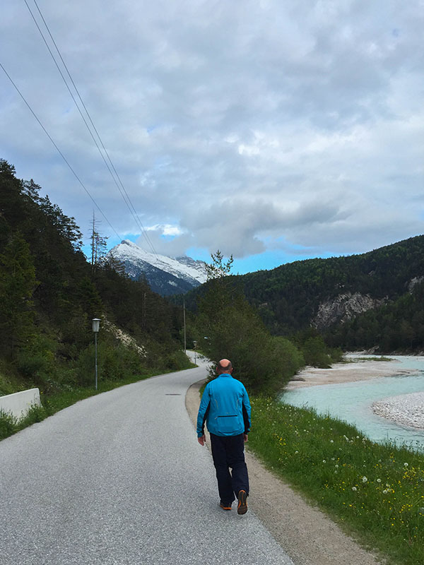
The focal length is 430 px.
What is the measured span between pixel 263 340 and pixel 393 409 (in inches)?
357

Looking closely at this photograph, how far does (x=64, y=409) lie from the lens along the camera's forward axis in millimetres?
16188

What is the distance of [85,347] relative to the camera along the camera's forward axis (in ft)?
115

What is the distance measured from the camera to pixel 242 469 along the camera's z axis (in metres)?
5.52

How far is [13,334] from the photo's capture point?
2227cm

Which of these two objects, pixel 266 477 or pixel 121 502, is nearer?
pixel 121 502

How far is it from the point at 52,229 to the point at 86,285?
309 inches

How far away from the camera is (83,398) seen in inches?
814

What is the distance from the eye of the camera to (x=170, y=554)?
416 centimetres

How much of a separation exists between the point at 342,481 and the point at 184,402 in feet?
43.7

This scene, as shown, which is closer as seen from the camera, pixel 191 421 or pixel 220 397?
pixel 220 397

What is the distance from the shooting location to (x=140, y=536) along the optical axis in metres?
4.59

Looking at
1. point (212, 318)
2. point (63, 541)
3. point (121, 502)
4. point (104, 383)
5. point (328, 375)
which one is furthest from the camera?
point (328, 375)

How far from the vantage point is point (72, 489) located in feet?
20.7

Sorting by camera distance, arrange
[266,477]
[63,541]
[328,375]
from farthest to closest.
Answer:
[328,375] > [266,477] > [63,541]

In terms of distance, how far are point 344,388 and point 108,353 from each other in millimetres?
23230

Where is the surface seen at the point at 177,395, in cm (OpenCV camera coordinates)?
(-187, 603, 2298)

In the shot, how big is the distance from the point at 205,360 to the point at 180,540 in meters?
30.4

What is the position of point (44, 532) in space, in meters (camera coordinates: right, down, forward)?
(-1.84, 2.74, 4.71)

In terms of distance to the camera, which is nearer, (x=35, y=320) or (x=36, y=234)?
(x=35, y=320)

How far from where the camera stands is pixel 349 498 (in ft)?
19.9

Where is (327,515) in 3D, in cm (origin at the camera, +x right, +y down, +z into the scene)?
(149, 299, 552)

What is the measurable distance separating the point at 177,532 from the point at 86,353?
25542 millimetres
